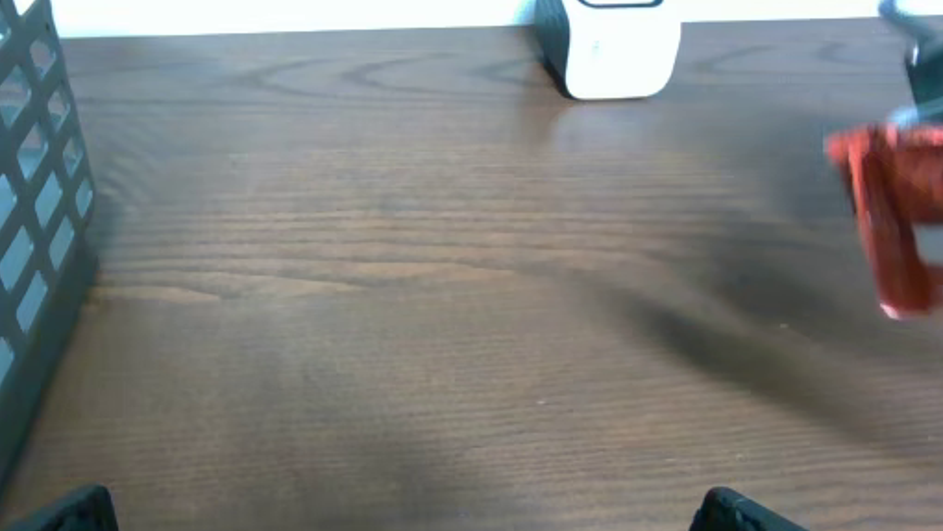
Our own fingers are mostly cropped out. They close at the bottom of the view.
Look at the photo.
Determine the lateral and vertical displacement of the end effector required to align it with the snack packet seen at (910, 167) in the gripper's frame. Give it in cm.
right by 14.0 / up by 3.5

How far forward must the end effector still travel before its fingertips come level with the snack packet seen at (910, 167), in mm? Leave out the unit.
92

